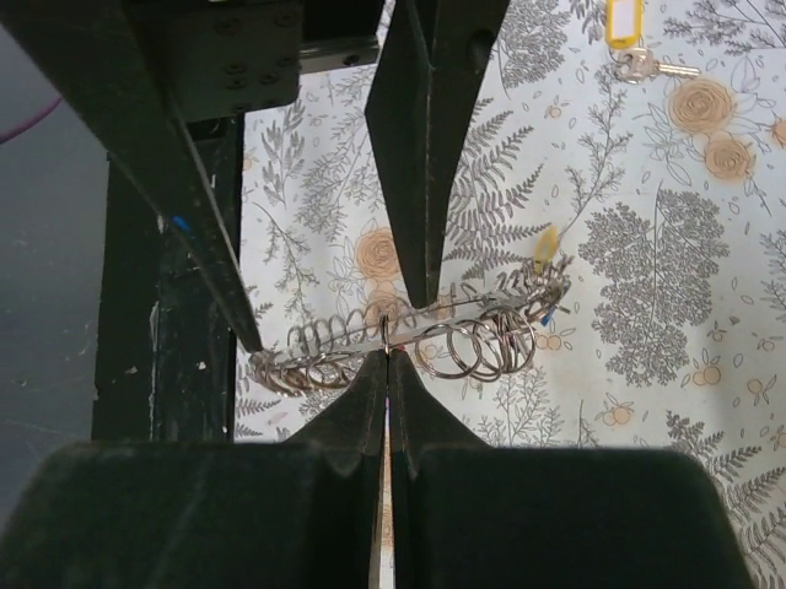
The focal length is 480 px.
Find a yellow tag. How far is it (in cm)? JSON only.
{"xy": [629, 19], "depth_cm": 33.9}
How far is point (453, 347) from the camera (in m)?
0.323
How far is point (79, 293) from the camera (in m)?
0.404
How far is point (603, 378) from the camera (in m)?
0.310
